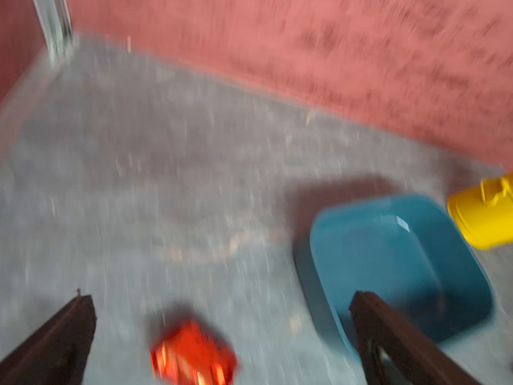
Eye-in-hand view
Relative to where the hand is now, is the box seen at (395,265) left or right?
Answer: Going by the photo, right.
